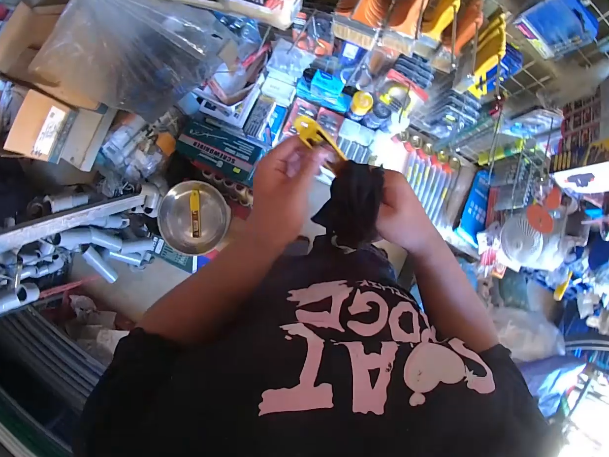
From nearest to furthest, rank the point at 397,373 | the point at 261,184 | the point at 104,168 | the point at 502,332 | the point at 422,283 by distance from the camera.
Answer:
the point at 397,373
the point at 261,184
the point at 422,283
the point at 104,168
the point at 502,332

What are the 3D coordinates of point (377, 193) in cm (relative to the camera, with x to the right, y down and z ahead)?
(8.5, -4.0, 34.3)

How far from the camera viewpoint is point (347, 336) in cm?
27.0

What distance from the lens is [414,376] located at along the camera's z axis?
231 mm

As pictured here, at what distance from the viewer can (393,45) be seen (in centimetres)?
51.5

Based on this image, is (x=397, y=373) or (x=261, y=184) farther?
(x=261, y=184)

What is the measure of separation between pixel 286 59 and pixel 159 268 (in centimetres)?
133.6

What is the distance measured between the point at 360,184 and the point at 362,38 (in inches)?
14.13

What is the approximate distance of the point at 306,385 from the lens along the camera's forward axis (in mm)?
209

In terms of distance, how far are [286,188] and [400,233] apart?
0.14 metres

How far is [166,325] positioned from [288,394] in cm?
20.4

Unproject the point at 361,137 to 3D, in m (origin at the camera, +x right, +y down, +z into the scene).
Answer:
(0.208, -0.323, 1.039)

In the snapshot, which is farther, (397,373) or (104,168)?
(104,168)

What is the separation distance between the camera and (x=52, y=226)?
0.51m

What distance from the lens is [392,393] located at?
216mm

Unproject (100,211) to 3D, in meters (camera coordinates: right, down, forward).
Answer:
(-0.537, -0.036, 0.669)

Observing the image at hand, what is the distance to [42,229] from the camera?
47.6 cm

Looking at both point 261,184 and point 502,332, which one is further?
point 502,332

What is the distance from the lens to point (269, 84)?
3.271ft

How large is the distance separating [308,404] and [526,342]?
1.49 m

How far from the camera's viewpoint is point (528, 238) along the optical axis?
896mm

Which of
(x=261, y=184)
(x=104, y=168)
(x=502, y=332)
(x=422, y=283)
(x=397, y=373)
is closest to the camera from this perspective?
(x=397, y=373)

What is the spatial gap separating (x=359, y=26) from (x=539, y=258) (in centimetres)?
109.9
